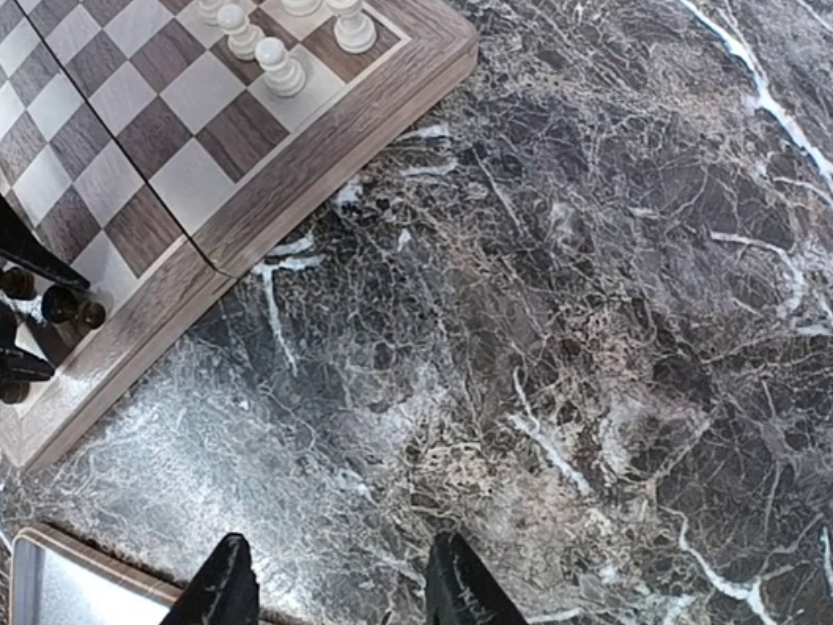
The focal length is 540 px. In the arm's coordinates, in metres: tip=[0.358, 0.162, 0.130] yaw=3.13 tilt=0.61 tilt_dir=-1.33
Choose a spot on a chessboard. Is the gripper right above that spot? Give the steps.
Chessboard: at (142, 148)
Spot straight below the gripper: (393, 455)
Offset right in the picture ≈ -0.104 m
Offset up in the picture ≈ 0.129 m
Picture right, in the arm's axes = (cos(yaw), sin(yaw)) = (cos(3.13), sin(3.13)) = (-1.000, 0.012)
Picture up, in the arm's axes = (-sin(yaw), cos(yaw)) = (-0.012, -1.000)
Move = offset right × picture right + offset up × picture up = -0.104 × (-1.000, 0.012) + 0.129 × (-0.012, -1.000) = (0.102, -0.130) m
Target = tip + move = (0.358, 0.162) + (0.102, -0.130) = (0.460, 0.032) m
Length of the move = √(0.102² + (-0.130)²) = 0.165 m
Lined up (within 0.02 m)? 0.165 ≥ 0.02, so no
